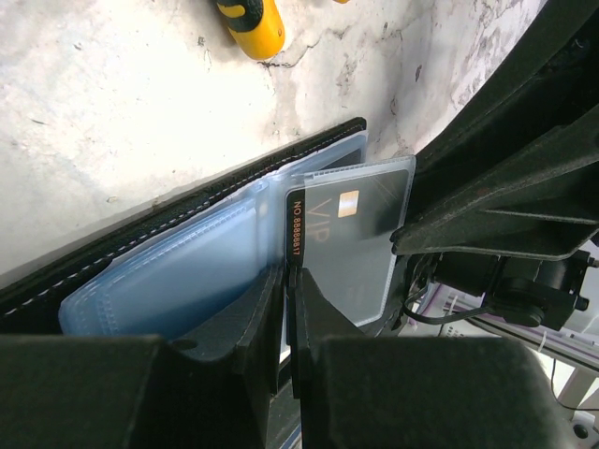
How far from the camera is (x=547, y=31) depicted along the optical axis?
0.13 meters

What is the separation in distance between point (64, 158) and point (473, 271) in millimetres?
407

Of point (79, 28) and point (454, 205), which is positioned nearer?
point (79, 28)

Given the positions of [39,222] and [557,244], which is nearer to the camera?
[39,222]

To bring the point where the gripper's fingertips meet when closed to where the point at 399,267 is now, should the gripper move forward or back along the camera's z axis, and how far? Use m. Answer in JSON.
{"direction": "forward", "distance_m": 0.183}

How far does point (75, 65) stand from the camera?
0.07m

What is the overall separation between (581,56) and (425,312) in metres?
0.46

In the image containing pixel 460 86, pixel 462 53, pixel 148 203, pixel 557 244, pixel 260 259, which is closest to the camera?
pixel 148 203

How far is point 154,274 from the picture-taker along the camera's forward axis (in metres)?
0.10

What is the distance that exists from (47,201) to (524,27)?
59.1 cm

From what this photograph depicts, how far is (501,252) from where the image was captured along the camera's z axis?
15.6cm

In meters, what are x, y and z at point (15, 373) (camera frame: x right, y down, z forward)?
(-0.025, 0.013, 0.032)

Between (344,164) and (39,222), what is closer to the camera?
(39,222)

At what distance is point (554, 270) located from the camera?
0.36m

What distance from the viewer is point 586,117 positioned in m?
0.12

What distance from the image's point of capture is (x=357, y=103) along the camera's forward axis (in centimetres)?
16.8

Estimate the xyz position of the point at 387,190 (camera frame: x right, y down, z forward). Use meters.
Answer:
(0.035, -0.016, 0.150)

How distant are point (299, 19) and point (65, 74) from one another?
7.6 cm

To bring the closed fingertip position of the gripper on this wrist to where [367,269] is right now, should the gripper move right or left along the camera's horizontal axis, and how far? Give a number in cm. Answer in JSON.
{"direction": "right", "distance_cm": 3.7}

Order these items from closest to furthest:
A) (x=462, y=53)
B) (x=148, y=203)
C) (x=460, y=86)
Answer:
(x=148, y=203) < (x=462, y=53) < (x=460, y=86)

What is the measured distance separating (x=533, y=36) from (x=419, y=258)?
255 mm

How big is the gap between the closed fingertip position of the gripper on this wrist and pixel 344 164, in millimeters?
58

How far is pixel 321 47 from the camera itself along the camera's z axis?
132 millimetres

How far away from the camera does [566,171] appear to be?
121mm

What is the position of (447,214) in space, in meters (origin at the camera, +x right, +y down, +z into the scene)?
(0.055, -0.005, 0.139)

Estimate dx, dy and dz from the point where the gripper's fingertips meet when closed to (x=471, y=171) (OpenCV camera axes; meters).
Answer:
(0.082, -0.045, 0.014)
